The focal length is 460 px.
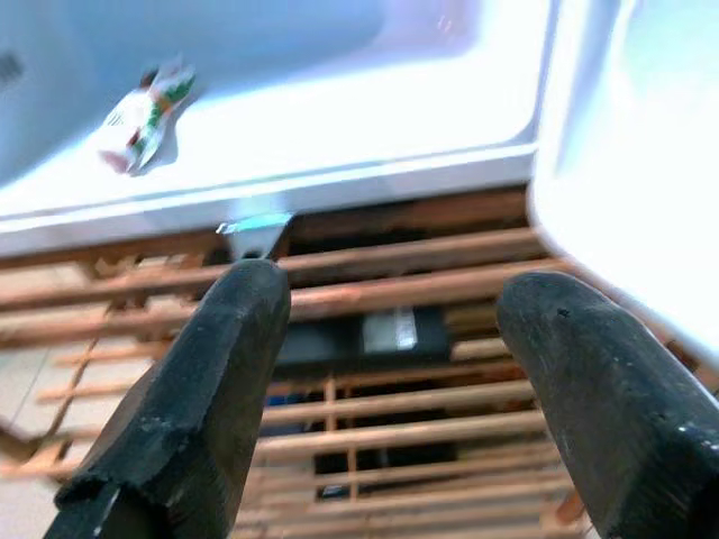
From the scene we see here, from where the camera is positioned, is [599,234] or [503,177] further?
[503,177]

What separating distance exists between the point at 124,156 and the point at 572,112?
258 millimetres

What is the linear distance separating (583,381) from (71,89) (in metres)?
0.460

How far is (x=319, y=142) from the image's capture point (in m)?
0.279

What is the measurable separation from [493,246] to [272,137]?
15.6cm

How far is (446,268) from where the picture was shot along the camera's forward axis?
0.882 feet

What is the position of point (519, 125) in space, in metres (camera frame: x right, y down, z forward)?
(0.085, -0.076, 0.247)

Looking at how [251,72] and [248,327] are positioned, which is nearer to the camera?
[248,327]

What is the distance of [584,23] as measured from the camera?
119 millimetres

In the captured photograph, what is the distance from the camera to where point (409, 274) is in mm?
270

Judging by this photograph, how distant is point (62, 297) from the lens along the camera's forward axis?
10.58 inches

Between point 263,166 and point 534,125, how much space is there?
15.5 centimetres

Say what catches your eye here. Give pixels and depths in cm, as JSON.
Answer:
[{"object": "packet", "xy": [143, 112], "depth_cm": 31.1}]

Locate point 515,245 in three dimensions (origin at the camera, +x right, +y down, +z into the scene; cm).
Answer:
(8.6, -1.1, 25.8)

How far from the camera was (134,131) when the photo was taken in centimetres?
29.4

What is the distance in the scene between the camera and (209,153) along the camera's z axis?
29.0cm

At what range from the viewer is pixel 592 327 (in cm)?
7.1

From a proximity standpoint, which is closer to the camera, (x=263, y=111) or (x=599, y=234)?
(x=599, y=234)
